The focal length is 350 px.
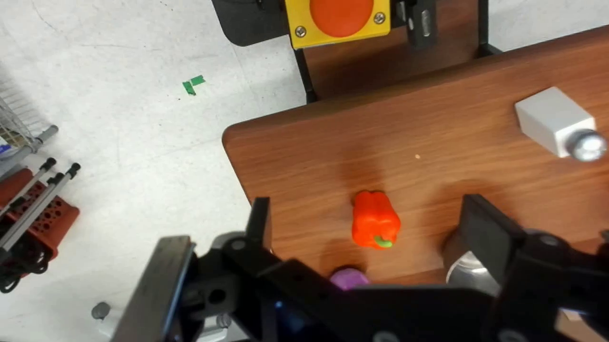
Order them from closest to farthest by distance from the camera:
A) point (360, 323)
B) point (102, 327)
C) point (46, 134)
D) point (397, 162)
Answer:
point (360, 323) < point (397, 162) < point (46, 134) < point (102, 327)

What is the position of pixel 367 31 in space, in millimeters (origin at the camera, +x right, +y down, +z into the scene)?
(45, -101, 251)

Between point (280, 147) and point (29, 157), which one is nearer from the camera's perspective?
point (280, 147)

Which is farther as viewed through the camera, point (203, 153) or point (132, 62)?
point (203, 153)

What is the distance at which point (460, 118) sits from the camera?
336 mm

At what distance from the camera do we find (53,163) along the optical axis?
1216 millimetres

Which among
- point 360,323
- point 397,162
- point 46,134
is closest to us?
point 360,323

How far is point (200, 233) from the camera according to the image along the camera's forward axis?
1450 mm

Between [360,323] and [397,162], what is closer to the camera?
[360,323]

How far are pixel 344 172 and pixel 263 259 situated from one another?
275 millimetres

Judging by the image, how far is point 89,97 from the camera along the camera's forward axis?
43.35 inches

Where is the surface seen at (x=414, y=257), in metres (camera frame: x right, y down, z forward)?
(0.139, 0.109, 0.443)

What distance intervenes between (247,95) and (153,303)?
105.7cm

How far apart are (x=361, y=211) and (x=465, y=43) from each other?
2.317 feet

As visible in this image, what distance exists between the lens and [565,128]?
0.265 metres

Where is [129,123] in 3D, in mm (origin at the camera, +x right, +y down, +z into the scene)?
(-578, -157, 1153)

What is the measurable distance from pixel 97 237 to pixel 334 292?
5.355 ft

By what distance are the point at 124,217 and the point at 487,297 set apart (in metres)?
1.512

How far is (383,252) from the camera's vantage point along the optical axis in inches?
17.33

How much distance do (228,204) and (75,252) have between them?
0.732m

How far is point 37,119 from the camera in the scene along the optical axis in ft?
3.744

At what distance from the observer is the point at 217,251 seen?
0.117m

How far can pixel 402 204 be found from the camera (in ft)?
1.302
